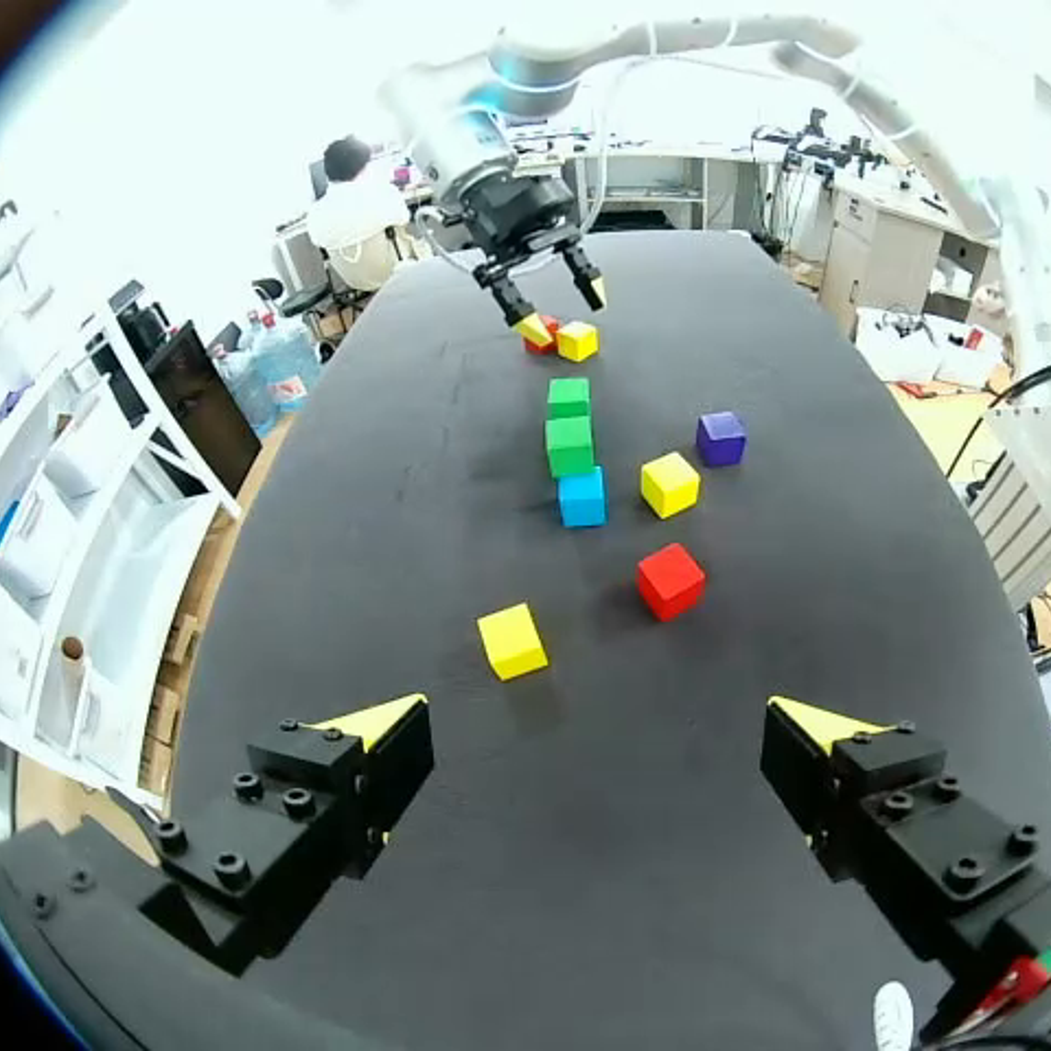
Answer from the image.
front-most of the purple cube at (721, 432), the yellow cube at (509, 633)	The yellow cube
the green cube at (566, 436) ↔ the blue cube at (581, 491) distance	1.5 inches
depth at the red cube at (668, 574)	10.6 inches
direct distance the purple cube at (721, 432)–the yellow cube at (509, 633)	8.5 inches
